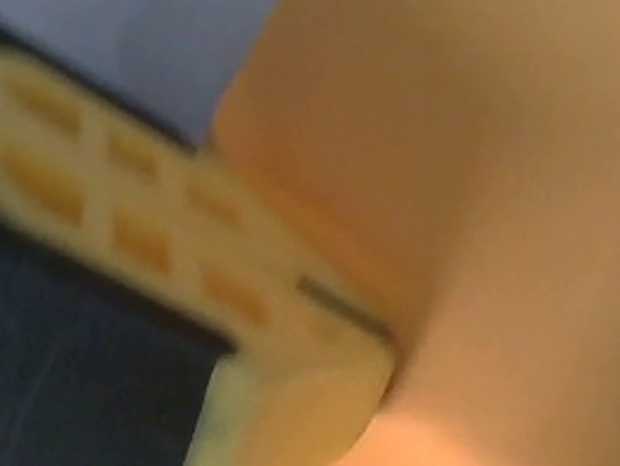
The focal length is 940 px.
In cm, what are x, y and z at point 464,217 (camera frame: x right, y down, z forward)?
(1.9, -0.2, 11.9)

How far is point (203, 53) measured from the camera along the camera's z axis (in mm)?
138

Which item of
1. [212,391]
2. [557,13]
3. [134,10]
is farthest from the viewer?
[134,10]

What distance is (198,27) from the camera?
13.9 centimetres

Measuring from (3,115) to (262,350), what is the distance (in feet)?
0.117

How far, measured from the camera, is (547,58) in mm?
113

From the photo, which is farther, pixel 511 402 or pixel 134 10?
pixel 134 10

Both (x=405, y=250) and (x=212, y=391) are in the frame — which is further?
(x=405, y=250)

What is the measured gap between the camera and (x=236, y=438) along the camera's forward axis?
0.091m

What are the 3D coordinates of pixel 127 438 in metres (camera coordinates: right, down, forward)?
(-0.018, 0.020, 0.087)

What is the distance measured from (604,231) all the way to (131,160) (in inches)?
2.22

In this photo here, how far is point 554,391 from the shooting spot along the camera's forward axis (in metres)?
0.114

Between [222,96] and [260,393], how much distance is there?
0.197 ft

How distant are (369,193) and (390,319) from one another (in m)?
0.017

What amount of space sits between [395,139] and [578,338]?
0.034 metres

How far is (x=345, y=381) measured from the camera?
0.352 ft

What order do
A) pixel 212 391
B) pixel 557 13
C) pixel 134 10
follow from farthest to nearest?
pixel 134 10 > pixel 557 13 > pixel 212 391

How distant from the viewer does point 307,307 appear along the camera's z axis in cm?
11.0

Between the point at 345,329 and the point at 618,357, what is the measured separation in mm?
32

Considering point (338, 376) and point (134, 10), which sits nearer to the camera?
point (338, 376)

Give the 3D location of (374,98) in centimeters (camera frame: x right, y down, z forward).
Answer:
(0.8, -1.7, 12.5)

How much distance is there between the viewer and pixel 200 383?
0.283ft

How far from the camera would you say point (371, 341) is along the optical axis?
4.59 inches
